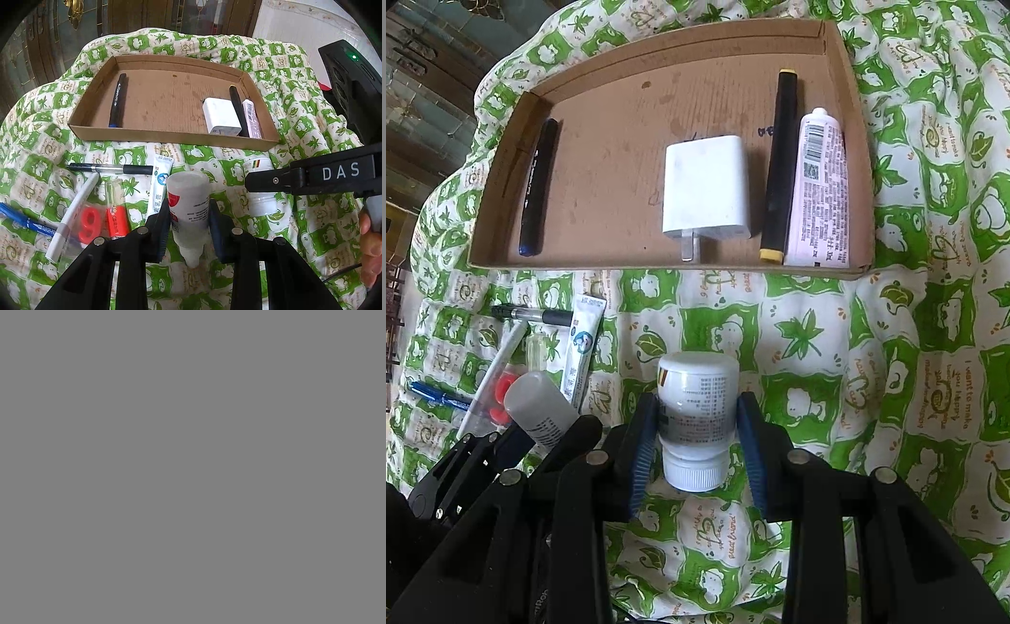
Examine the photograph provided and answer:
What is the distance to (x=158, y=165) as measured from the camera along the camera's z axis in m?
0.172

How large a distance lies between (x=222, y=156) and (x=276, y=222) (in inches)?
4.64

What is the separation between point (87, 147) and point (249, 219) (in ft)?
0.803

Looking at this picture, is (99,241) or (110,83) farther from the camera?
(110,83)

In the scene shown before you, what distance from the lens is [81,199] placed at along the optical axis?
4.89 inches

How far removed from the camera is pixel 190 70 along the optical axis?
0.280 m

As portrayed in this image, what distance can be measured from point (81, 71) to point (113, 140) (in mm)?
215

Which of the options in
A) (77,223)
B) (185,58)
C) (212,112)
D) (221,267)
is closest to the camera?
(77,223)

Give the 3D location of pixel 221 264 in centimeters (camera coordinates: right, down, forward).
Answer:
(3.5, 10.8, 12.7)

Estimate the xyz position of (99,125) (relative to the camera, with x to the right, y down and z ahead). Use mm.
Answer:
(-132, -57, 183)

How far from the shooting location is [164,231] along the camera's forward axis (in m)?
0.085

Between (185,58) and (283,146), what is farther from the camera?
(185,58)

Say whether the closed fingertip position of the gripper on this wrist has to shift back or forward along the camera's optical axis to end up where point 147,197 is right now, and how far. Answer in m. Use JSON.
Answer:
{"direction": "forward", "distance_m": 0.026}

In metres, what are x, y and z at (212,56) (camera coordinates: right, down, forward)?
(0.051, -0.239, 0.257)

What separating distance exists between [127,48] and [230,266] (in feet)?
1.319

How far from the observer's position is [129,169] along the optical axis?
0.547 ft

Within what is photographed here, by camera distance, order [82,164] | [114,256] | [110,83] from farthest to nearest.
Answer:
[110,83] > [82,164] > [114,256]

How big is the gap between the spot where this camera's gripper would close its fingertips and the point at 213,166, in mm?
72

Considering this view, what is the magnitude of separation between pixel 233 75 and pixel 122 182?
1.056ft

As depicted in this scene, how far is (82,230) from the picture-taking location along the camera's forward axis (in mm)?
104

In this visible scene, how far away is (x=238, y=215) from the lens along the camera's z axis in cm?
15.8

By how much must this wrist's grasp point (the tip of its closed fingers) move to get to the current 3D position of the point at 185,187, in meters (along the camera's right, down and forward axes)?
(-0.002, -0.020, -0.041)

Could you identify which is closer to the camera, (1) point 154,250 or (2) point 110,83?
(1) point 154,250

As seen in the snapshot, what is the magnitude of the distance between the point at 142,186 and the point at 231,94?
235 mm

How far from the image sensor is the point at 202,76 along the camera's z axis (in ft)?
0.937

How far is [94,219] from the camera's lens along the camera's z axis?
4.74 inches

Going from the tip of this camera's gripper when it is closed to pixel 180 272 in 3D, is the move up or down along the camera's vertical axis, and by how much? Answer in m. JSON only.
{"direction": "down", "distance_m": 0.068}
